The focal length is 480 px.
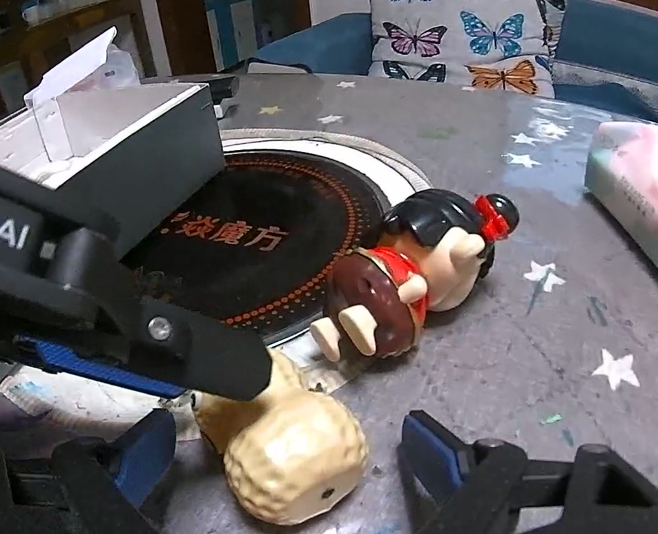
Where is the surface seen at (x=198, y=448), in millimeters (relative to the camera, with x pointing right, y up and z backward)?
(-51, -72, -176)

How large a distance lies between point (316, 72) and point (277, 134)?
0.94m

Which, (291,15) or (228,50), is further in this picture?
(291,15)

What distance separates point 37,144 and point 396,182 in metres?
0.33

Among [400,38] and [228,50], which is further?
[228,50]

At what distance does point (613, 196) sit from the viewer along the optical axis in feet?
0.90

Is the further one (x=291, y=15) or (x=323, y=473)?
(x=291, y=15)

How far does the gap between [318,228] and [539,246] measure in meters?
0.14

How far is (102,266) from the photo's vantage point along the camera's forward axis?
0.244 feet

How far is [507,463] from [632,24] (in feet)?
6.18

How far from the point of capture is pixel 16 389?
0.20 m

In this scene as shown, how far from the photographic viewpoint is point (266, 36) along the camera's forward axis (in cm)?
350.0

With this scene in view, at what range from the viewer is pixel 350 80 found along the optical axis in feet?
1.79

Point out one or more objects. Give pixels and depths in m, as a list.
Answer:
- peanut toy (294, 467): 0.118 m

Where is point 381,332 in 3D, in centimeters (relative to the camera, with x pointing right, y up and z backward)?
(2.0, -2.4, -17.8)

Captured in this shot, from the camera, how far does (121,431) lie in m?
0.18

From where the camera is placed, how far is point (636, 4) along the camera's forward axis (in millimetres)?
1491

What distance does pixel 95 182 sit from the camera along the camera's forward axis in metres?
0.25
